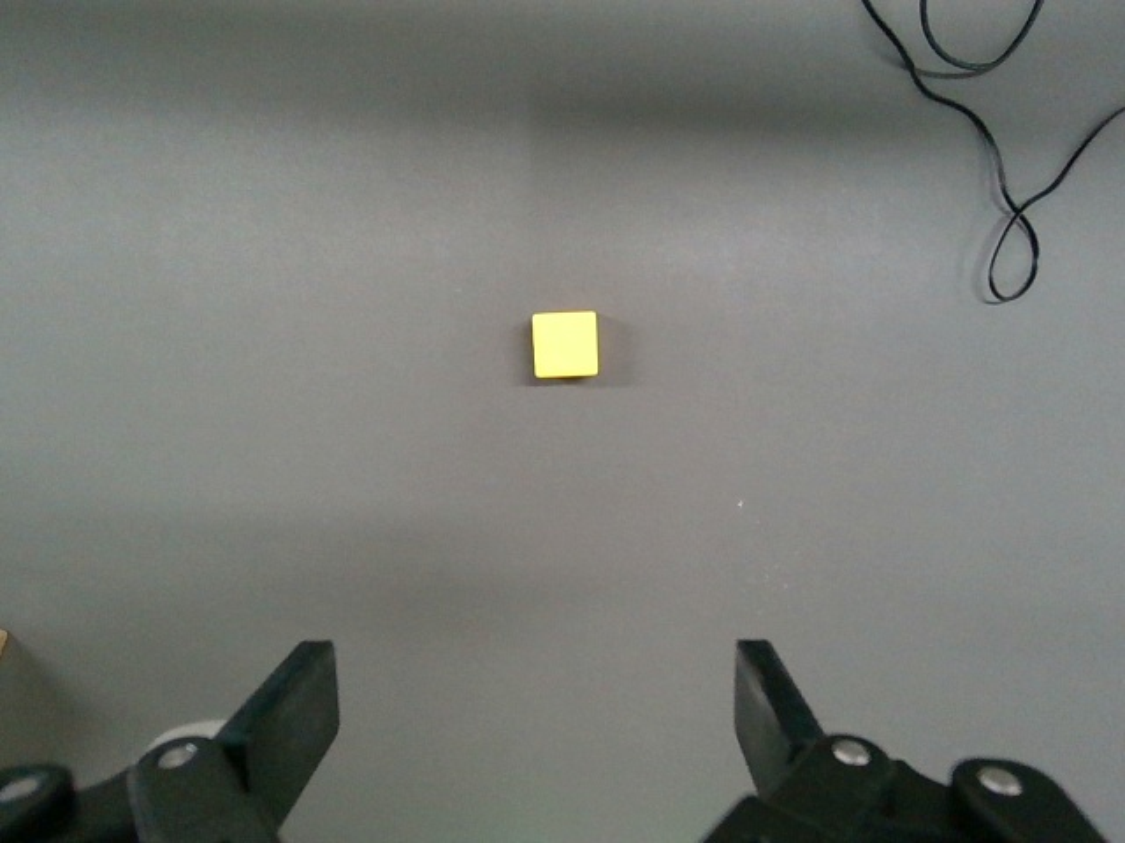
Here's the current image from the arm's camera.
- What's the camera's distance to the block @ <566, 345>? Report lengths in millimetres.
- roughly 538 mm
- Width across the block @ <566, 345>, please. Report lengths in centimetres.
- roughly 5.4 cm
